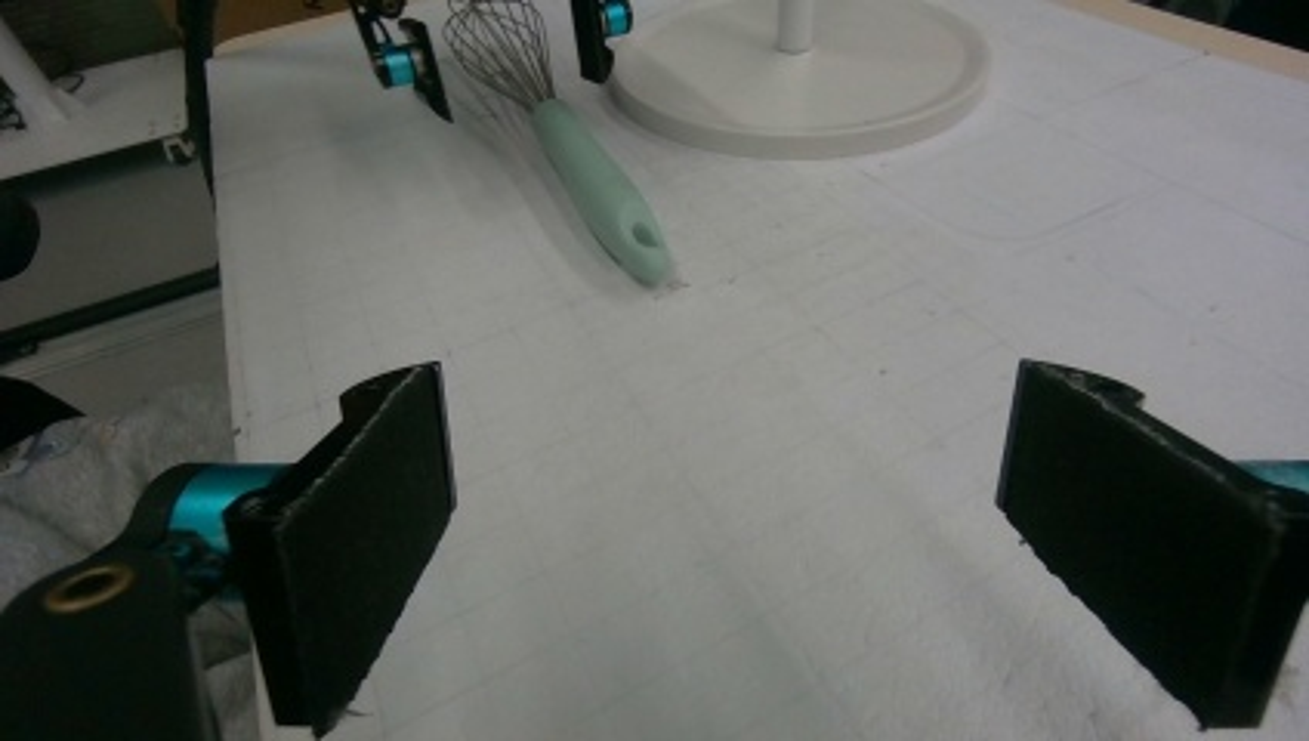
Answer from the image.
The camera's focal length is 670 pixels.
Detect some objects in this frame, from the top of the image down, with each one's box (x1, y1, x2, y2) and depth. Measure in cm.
- white round stand: [611, 0, 988, 157]; 36.0 cm
- green handled whisk: [445, 0, 673, 287]; 44.0 cm

